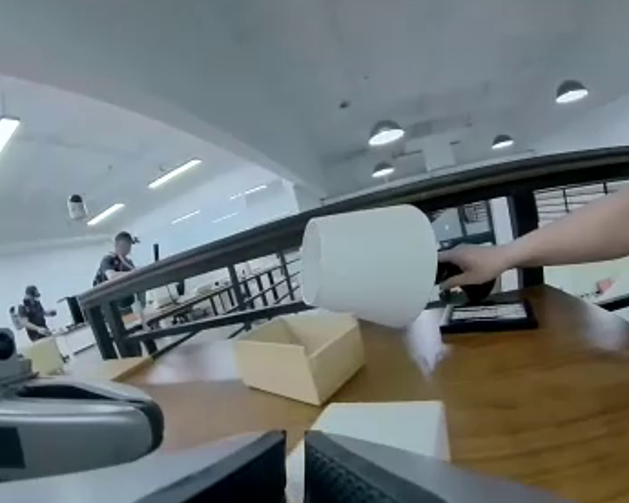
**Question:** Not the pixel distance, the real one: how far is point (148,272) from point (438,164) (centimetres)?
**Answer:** 626.7 centimetres

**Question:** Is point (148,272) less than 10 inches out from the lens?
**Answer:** nope

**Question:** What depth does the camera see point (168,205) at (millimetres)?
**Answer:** 5249 millimetres

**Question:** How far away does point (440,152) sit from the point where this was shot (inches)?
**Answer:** 226.1 inches

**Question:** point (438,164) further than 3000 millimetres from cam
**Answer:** yep

